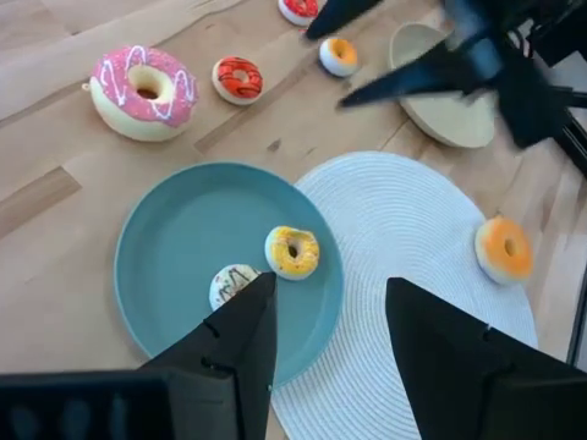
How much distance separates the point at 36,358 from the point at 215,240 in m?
0.146

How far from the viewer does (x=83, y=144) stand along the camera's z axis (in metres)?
0.311

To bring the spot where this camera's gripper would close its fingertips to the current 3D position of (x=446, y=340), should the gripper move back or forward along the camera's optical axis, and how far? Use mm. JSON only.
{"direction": "back", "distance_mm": 37}

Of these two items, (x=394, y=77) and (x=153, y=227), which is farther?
(x=153, y=227)

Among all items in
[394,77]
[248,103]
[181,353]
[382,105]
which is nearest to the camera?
[181,353]

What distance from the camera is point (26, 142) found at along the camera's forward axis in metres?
0.296

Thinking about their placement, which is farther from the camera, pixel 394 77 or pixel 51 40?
pixel 51 40

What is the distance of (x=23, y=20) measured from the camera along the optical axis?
319 mm

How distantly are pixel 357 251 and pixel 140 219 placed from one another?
7.87 inches

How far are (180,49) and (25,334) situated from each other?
0.267 m

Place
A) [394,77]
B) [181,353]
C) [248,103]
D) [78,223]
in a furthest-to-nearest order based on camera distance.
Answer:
[248,103]
[78,223]
[394,77]
[181,353]

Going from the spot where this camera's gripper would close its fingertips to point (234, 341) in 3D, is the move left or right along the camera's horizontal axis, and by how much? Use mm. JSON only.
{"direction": "left", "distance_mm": 22}

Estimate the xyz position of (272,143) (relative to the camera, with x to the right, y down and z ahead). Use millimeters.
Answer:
(-20, -73, 381)

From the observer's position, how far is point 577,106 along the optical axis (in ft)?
2.325

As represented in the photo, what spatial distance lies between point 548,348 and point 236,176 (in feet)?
1.367

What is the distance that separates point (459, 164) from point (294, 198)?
0.243 metres

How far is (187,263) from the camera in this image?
31.3 centimetres

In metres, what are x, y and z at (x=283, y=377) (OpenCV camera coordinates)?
(-0.008, 0.123, 0.308)

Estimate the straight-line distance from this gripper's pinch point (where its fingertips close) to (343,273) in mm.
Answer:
255

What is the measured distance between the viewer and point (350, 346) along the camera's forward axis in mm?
355

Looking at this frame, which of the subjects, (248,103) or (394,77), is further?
(248,103)

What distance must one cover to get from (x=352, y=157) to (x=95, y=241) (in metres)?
0.255

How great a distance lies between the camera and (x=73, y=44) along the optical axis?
33.0 cm

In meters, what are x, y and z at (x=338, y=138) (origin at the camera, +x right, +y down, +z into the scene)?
(0.047, -0.085, 0.417)

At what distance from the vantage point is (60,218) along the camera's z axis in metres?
0.291

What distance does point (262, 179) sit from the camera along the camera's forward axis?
1.164 feet

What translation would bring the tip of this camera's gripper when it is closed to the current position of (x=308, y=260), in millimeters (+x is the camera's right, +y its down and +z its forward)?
(1, 15, 225)
